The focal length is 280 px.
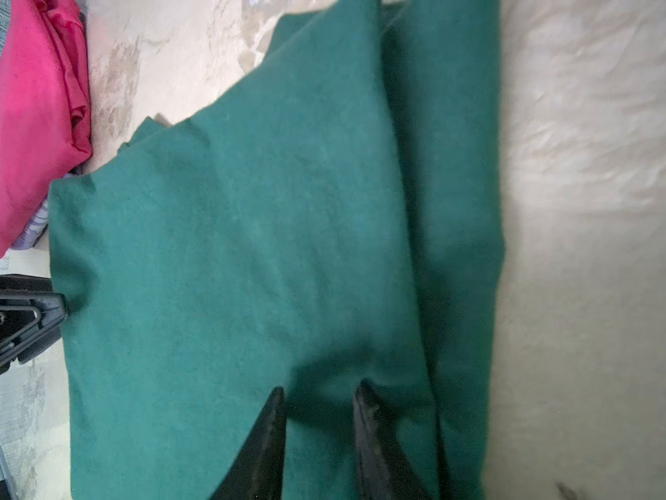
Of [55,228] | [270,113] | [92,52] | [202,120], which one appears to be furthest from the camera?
[92,52]

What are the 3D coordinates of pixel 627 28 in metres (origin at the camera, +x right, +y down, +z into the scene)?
(0.073, -0.052, 0.073)

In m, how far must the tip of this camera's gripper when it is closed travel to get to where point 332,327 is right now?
0.026

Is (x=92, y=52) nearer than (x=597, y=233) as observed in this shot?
No

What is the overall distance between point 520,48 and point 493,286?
6.5 cm

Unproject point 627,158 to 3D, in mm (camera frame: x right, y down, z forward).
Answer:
(72, -21, 71)

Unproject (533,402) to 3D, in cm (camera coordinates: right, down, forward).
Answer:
(5.4, 3.8, 7.8)

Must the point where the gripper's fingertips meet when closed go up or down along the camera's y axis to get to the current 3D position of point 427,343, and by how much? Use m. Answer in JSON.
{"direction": "up", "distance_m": 0.024}

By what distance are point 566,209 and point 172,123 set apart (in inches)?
8.45

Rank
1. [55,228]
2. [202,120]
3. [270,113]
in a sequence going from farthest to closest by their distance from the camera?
[55,228], [202,120], [270,113]

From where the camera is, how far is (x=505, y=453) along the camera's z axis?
80mm

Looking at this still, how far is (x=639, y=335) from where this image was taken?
69 millimetres

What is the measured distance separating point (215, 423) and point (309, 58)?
0.135 meters

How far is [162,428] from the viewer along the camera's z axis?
12.7cm

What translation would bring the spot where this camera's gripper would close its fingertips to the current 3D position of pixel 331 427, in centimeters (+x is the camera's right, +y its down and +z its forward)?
(0.5, 0.6, 0.0)

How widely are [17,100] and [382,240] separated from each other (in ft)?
1.391

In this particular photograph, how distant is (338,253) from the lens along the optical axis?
9.2 cm

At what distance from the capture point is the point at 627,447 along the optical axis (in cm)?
6.9

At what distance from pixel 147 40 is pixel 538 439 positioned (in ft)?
1.043

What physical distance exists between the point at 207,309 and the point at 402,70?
11.0 centimetres

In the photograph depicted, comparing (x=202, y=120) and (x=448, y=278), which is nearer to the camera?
(x=448, y=278)

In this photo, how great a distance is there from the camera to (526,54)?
8.3 cm

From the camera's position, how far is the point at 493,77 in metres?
0.081

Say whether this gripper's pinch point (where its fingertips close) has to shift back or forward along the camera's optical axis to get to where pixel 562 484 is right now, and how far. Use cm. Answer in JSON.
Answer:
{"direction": "back", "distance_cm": 2.1}

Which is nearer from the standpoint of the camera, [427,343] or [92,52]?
[427,343]

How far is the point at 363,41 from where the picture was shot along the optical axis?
0.272 feet

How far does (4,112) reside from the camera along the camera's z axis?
0.946 ft
